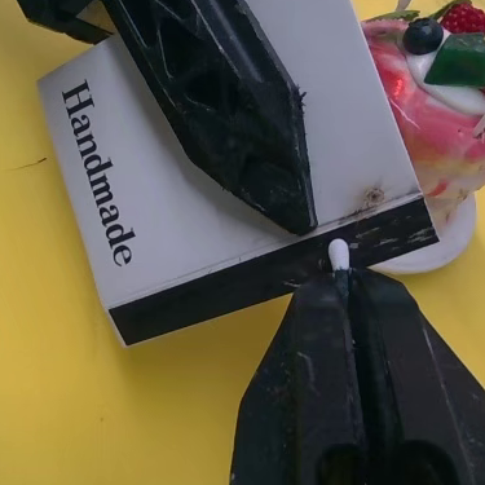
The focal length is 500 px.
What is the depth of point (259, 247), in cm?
12.0
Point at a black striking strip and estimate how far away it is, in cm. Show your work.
Pixel: (273, 274)
Endpoints: (118, 329), (430, 220)
Size in pixels = √((430 - 118)² + (329 - 220)²) = 330 px
True size ≈ 8.3 cm
Distance = focal length · true size / size in pixels = 500 · 8.3 / 330 = 12.6 cm
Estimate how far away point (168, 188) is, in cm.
12.7
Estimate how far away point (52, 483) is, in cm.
13.8
